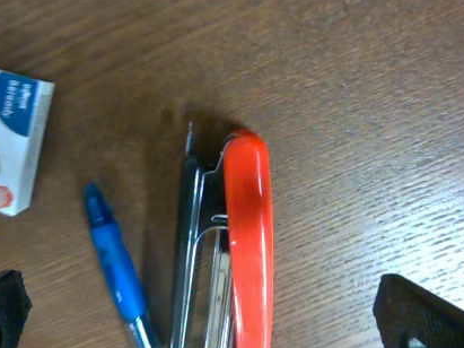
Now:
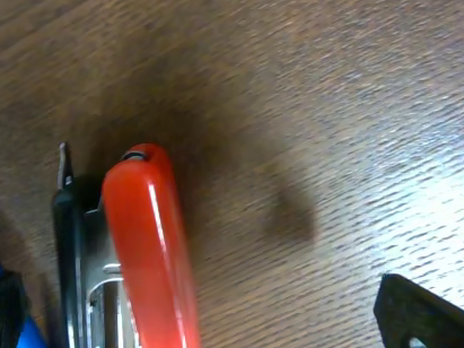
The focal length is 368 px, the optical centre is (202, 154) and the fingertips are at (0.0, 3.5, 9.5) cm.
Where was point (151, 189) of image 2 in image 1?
[258, 156]
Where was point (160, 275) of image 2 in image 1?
[257, 225]
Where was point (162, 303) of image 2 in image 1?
[255, 248]
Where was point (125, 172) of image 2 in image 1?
[242, 141]
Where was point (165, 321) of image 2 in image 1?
[255, 264]
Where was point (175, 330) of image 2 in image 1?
[260, 276]
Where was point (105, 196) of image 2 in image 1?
[224, 159]
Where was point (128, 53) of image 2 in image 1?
[236, 62]
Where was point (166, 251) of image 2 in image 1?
[263, 206]
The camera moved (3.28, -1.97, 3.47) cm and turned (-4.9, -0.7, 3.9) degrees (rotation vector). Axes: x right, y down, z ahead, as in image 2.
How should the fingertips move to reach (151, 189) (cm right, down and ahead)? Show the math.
Match in image 1: (258, 156)
Lens distortion: small
Corrected for the turn = (258, 156) rotated by (4.9, 0.7, -3.9) degrees = (262, 120)
Shift in x = 262 − 151 = 111 px
Pixels from centre = 262 − 202 = 60 px
Depth = (focal length × move right − pixels from centre × move ahead) ÷ shift = (368 × 3.28 − 60 × 3.47) ÷ 111 = (1207.04 − 208.2) ÷ 111 = 998.84 ÷ 111 = 9.0 cm
Right of the camera = (x − centre x) × depth ÷ focal length = (151 − 202) × 9.0 ÷ 368 = -1.2 cm
Down from the camera = (y − centre y) × depth ÷ focal length = (189 − 154) × 9.0 ÷ 368 = 0.9 cm
Offset = (right, down, depth) − fingertips = (-1.2, 0.9, 9.0) − (0.0, 3.5, 9.5) = (-1.2, -2.6, -0.5) cm
Is that point where the fingertips would close? no
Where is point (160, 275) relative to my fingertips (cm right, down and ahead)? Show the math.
Match in image 1: (257, 225)
Lens distortion: small
Corrected for the turn = (257, 225) rotated by (4.9, 0.7, -3.9) degrees = (264, 189)
Shift in x = 264 − 160 = 104 px
Pixels from centre = 264 − 202 = 62 px
Depth = (focal length × move right − pixels from centre × move ahead) ÷ shift = (368 × 3.28 − 62 × 3.47) ÷ 104 = (1207.04 − 215.14) ÷ 104 = 991.9 ÷ 104 = 9.5 cm
Right of the camera = (x − centre x) × depth ÷ focal length = (160 − 202) × 9.5 ÷ 368 = -1.1 cm
Down from the camera = (y − centre y) × depth ÷ focal length = (275 − 154) × 9.5 ÷ 368 = 3.1 cm
Offset = (right, down, depth) − fingertips = (-1.1, 3.1, 9.5) − (0.0, 3.5, 9.5) = (-1.1, -0.4, 0.0) cm
Is that point where the fingertips would close? yes
